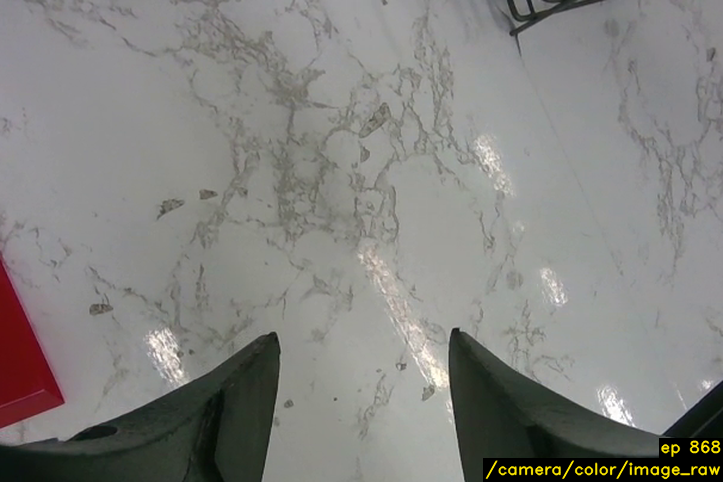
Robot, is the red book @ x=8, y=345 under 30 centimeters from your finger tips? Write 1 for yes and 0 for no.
1

